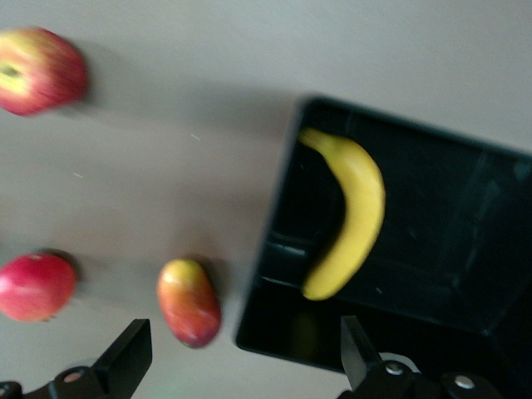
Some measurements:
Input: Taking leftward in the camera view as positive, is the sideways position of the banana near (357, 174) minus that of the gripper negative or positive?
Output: negative
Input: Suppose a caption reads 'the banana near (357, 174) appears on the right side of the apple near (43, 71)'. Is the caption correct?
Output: yes
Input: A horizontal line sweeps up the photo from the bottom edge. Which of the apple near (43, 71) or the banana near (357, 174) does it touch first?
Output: the banana
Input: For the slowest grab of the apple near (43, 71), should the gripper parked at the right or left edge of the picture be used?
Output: right
